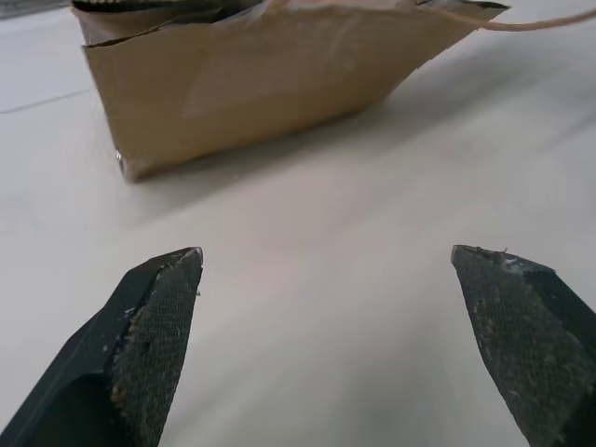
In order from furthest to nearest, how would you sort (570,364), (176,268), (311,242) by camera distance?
(311,242)
(176,268)
(570,364)

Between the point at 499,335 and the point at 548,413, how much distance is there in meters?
0.018

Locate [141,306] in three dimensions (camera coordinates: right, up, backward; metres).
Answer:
(-0.029, -0.015, -0.067)

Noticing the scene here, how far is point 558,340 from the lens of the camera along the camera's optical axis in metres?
0.063

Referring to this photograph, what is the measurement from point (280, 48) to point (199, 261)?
122 millimetres

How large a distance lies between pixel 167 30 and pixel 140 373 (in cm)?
12.8

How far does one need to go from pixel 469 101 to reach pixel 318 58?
154 millimetres

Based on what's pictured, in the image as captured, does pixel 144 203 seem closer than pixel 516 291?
No

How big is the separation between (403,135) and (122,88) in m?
0.179

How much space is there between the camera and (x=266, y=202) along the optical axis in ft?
0.702

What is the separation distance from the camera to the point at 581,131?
26.2 cm

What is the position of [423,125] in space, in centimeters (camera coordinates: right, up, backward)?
(9.0, 7.3, -26.5)

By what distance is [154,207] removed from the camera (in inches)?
8.34

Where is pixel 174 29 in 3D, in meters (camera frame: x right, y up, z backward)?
(-0.048, 0.076, -0.141)

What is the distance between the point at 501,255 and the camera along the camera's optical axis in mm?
85

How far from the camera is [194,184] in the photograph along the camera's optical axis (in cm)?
22.3

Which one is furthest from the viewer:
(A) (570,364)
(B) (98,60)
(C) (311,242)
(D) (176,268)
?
(C) (311,242)

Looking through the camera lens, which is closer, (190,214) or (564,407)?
(564,407)

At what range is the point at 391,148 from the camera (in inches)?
9.69

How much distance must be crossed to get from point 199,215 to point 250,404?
0.385 ft

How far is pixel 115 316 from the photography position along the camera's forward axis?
65 mm

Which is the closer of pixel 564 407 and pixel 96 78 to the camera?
pixel 564 407

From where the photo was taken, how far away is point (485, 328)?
0.086m
